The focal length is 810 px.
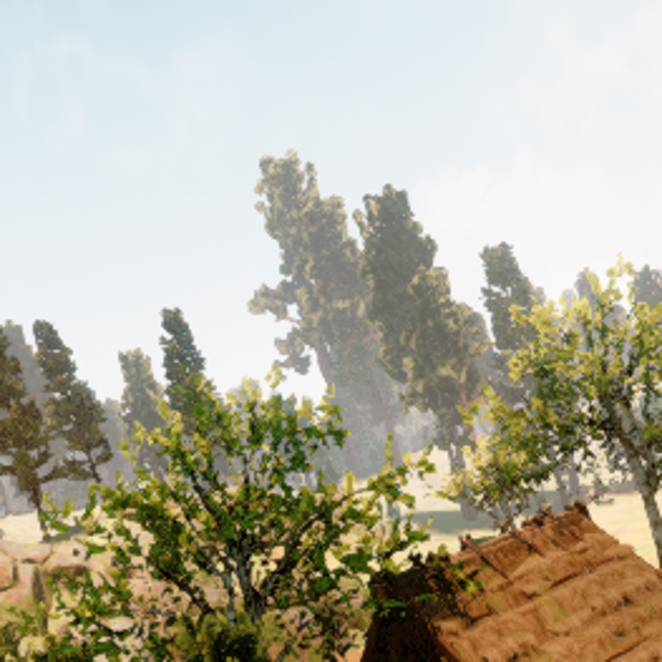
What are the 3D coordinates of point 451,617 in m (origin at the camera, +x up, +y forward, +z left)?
(-7.41, 19.50, -3.12)

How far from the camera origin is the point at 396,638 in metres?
21.0

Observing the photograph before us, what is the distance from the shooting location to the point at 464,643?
18769 millimetres

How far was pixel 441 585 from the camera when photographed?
20.8 meters

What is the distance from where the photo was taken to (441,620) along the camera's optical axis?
19.4 metres

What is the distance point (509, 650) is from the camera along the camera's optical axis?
18.7 meters

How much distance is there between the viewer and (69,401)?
218ft

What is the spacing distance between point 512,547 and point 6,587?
34.9 meters

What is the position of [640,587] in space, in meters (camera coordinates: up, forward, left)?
(-7.45, 22.03, -8.90)

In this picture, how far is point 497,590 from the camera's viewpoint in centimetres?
2090

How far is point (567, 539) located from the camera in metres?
23.9

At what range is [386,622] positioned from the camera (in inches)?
834

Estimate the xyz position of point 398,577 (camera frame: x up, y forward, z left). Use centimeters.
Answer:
(-669, 2061, -183)
